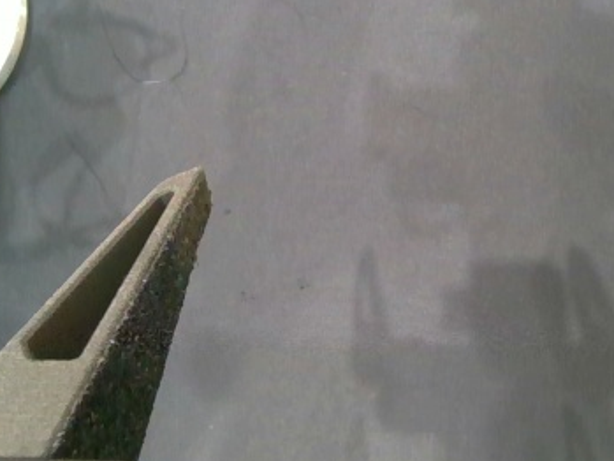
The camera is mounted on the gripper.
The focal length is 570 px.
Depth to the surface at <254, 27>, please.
30.9 centimeters

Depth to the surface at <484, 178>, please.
26.9 centimeters

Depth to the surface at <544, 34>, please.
26.3 centimeters

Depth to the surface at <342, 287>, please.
28.9 centimeters

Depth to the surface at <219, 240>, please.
31.0 centimeters

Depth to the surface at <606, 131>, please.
25.3 centimeters

